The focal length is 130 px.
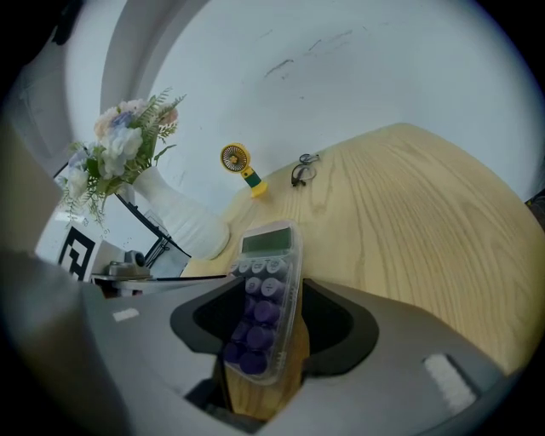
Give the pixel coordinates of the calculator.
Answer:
(266, 280)

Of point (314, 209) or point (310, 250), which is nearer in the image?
point (310, 250)

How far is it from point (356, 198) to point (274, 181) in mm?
232

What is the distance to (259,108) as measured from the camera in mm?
283

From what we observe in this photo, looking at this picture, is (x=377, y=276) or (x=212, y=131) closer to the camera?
(x=377, y=276)

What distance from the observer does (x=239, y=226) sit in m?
0.27

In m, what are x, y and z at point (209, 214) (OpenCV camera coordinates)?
(-0.119, -0.002, 0.220)

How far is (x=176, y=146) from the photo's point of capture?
0.42 meters

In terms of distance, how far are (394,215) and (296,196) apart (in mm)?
151

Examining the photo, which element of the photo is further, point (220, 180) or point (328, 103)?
point (220, 180)

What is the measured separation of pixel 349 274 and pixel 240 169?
0.32m

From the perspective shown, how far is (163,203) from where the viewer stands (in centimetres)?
16.9

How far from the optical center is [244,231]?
0.787 feet

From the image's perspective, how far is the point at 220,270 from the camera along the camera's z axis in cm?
19.4

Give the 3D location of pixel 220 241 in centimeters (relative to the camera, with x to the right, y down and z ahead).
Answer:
(-10.0, 4.8, 22.2)

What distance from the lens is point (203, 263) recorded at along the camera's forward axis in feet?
0.79

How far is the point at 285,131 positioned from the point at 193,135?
1.096 feet

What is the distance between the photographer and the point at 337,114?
24.6 centimetres
